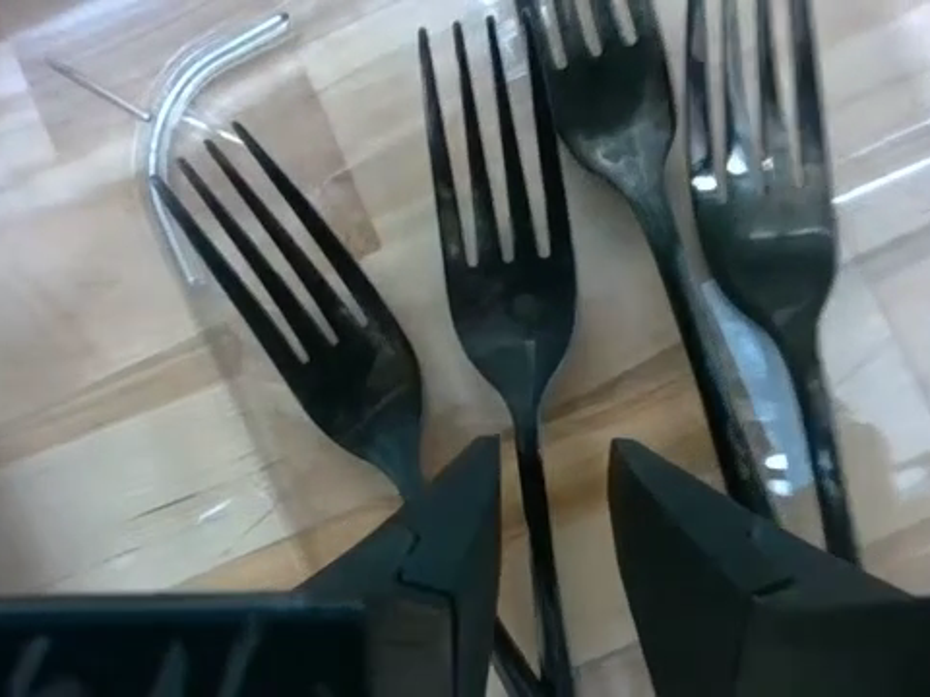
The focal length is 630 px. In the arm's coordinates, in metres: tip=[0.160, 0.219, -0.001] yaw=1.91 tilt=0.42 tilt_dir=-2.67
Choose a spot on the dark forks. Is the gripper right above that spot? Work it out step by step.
Dark forks: at (504, 289)
Going straight down, the gripper lands at: (556, 458)
Offset right in the picture ≈ -0.009 m
Offset up in the picture ≈ 0.032 m
Picture right, in the arm's axes = (cos(yaw), sin(yaw)) = (cos(1.91), sin(1.91)) = (-0.333, 0.943)
Picture up, in the arm's axes = (-sin(yaw), cos(yaw)) = (-0.943, -0.333)
Move = offset right × picture right + offset up × picture up = -0.009 × (-0.333, 0.943) + 0.032 × (-0.943, -0.333) = (-0.027, -0.019) m
Target = tip + move = (0.160, 0.219) + (-0.027, -0.019) = (0.133, 0.200) m
Length of the move = √((-0.027)² + (-0.019)²) = 0.033 m
Lined up (within 0.02 m)? 0.033 ≥ 0.02, so no
